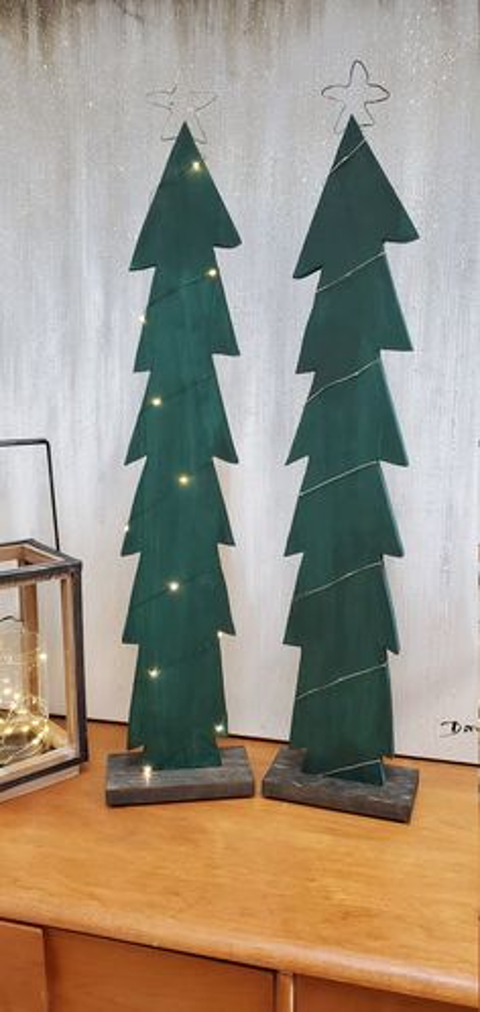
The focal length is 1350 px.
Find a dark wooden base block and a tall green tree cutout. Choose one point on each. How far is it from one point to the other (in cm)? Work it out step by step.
Dark wooden base block: pixel (340, 789), depth: about 124.2 cm
Tall green tree cutout: pixel (346, 472), depth: about 120.8 cm
Difference in the image plane: about 29.0 cm
Depth difference = 124.2 - 120.8 = 3.4 cm
Straight-line distance = sqrt(difference in the image plane^2 + depth difference^2) = sqrt(29.0^2 + 3.4^2) = 29.2 cm
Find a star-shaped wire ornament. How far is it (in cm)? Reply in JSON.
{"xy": [356, 96], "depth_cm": 124.0}
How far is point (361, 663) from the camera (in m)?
1.233
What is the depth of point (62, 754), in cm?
129.0
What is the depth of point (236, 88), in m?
1.268
